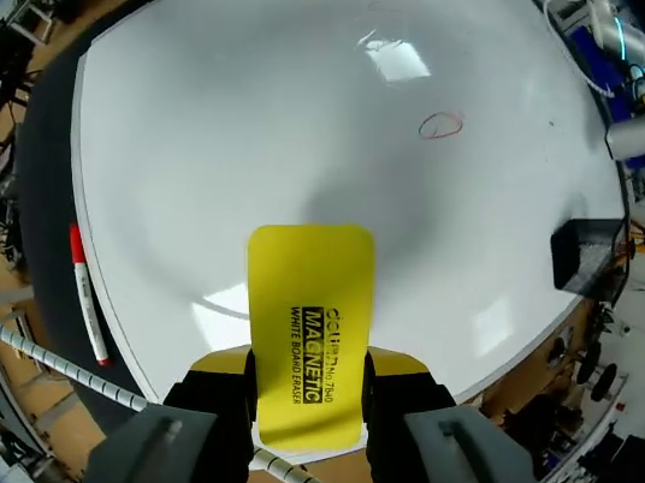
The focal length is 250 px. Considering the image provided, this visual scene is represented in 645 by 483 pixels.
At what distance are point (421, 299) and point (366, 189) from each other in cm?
10.0

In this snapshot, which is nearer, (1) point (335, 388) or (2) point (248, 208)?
(1) point (335, 388)

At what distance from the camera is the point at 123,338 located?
17.3 centimetres

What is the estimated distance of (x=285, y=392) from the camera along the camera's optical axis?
85mm

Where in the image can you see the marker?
(87, 297)

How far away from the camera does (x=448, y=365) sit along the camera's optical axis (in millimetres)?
201

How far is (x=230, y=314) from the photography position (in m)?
0.182

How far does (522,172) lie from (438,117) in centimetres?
11.6

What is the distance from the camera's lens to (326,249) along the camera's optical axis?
8.7cm

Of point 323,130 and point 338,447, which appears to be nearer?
point 338,447

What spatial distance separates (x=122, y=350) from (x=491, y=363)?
0.382 meters

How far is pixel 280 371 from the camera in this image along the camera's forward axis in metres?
0.086

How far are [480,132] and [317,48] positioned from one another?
17.2 centimetres

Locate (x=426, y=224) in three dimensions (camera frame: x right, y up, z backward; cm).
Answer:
(8.4, 1.4, -19.2)

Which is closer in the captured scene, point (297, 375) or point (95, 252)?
point (297, 375)

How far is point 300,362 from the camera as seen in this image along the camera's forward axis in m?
0.086

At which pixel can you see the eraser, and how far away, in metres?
(312,332), 0.087 metres

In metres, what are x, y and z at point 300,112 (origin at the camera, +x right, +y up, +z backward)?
(-0.017, 0.101, -0.180)

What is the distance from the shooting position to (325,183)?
0.604 ft
